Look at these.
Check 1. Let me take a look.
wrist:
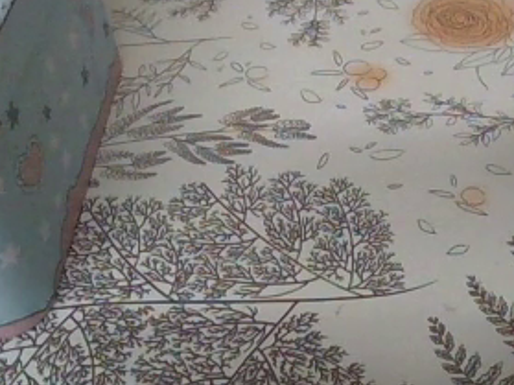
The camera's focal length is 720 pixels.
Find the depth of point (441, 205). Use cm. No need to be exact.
22
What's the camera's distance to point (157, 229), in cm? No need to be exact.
22
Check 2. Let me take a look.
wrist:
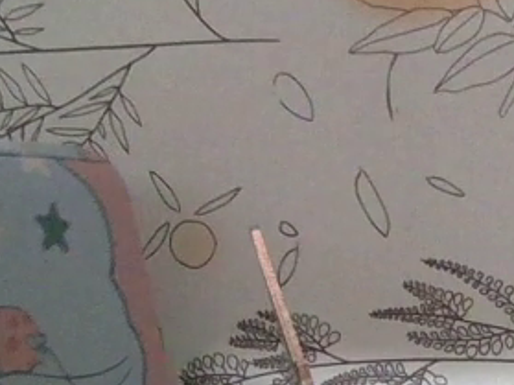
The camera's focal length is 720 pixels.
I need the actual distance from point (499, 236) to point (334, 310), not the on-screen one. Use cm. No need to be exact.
3
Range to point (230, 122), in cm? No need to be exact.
14
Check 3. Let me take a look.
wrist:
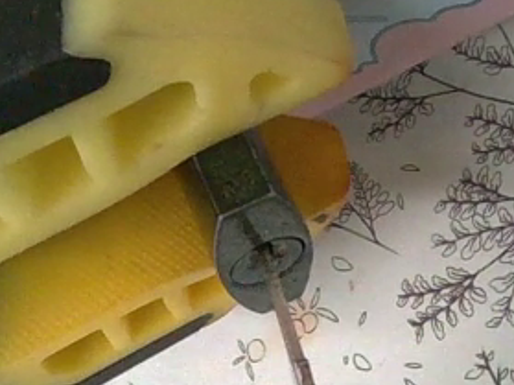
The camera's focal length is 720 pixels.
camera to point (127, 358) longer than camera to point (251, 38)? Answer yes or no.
Yes
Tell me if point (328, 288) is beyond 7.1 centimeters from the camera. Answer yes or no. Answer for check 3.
Yes
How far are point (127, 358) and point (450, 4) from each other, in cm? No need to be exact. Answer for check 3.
8
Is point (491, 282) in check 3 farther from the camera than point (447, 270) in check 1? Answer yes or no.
No
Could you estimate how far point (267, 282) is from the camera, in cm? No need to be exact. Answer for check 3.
10
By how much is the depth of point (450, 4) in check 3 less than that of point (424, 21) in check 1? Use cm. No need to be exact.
17
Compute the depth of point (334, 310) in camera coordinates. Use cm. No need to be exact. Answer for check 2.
13
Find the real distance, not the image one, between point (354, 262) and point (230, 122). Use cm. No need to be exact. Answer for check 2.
4
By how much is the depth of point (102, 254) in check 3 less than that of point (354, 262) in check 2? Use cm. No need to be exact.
3
